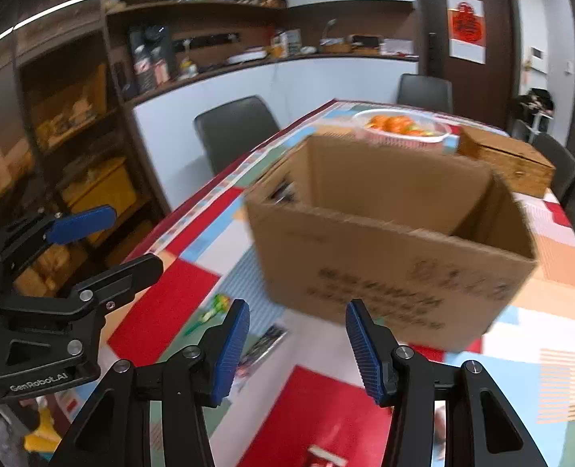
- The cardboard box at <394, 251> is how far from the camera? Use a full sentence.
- In this image, the depth of the cardboard box at <394, 251> is roughly 0.149m.
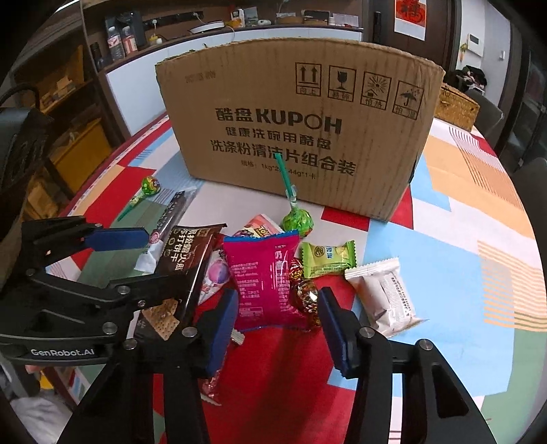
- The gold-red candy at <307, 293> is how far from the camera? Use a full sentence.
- In this image, the depth of the gold-red candy at <307, 293> is roughly 0.136m.
